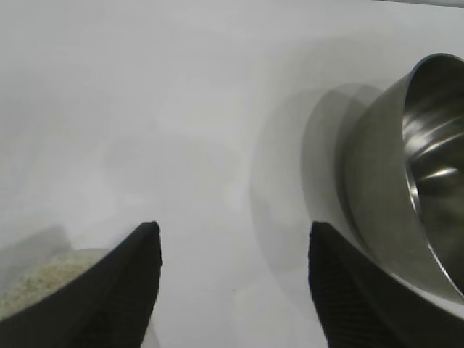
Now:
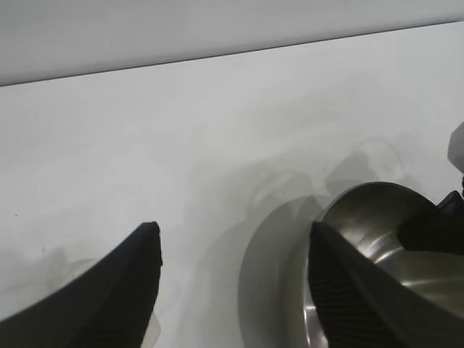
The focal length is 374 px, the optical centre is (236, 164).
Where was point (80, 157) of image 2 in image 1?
[42, 93]
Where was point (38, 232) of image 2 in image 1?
out of view
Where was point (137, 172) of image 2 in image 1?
[122, 126]
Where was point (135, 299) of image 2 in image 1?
on the gripper
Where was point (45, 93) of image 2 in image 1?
out of view
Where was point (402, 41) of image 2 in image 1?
[425, 20]
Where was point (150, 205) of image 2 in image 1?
[137, 172]
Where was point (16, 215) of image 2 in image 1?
out of view
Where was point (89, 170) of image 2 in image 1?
[54, 113]
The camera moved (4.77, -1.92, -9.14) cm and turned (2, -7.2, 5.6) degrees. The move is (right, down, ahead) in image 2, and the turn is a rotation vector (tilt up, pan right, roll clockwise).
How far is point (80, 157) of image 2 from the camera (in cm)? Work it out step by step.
Same point in image 1: (42, 93)
Lens distortion: small
With the camera's turn undone = (42, 93) rotated by (-2, 7.2, -5.6) degrees = (94, 126)
Parallax in y = 126 - 157 = -31 px
Pixels from centre = 126 - 164 = -38 px
Depth = (focal length * move down - pixels from centre * move ahead) / parallax = (374 * (-1.92) - (-38) * (-9.14)) / (-31) = (-718.08 - 347.32) / (-31) = -1065.4 / (-31) = 34.4 cm
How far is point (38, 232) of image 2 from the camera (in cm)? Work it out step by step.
Same point in image 1: out of view, so can't triangulate
Depth ≈ 31.0 cm
